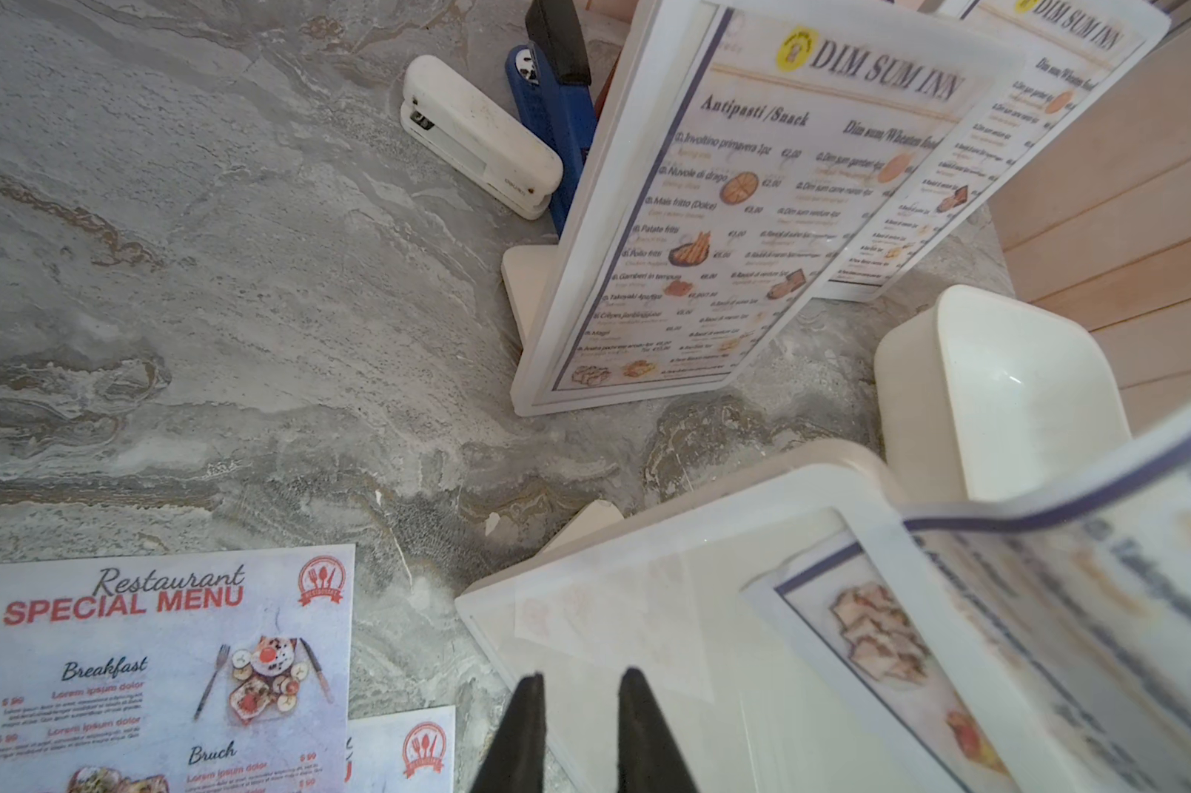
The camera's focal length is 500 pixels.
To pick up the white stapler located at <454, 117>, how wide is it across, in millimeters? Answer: 44 millimeters
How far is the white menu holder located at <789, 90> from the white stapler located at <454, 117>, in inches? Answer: 8.0 inches
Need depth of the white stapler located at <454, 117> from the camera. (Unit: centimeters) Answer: 29.5 centimeters
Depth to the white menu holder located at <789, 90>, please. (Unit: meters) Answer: 0.165 meters
